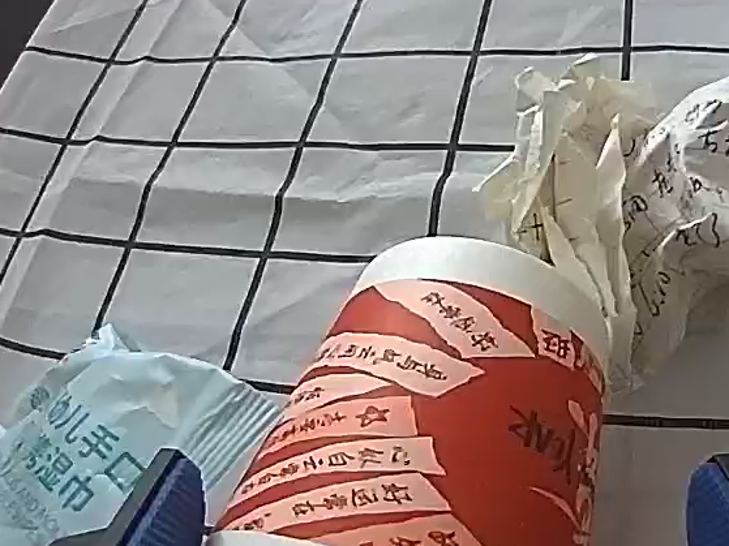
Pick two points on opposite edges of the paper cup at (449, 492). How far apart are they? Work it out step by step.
Physical span ~ 5.4 cm
Edges: (244, 474), (591, 506)
Span in the image = sqrt((591 - 244)**2 + (506 - 474)**2) = 348 px
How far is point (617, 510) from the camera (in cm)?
16.0
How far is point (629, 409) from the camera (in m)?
0.171
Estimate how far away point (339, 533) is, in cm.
10.1
